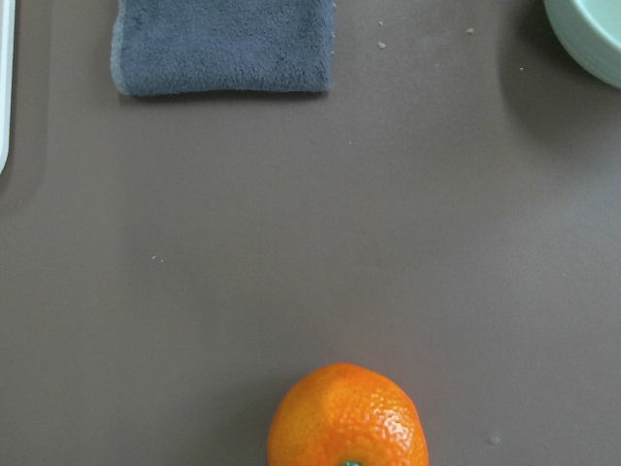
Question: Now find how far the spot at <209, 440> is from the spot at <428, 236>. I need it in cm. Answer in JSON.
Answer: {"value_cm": 16}

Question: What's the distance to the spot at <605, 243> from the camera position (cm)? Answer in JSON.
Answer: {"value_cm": 24}

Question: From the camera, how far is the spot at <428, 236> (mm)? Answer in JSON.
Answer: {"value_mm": 245}

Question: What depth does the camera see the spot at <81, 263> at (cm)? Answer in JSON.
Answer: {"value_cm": 26}

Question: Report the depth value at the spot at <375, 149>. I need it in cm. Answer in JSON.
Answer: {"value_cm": 25}

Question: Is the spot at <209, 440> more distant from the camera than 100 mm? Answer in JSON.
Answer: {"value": true}

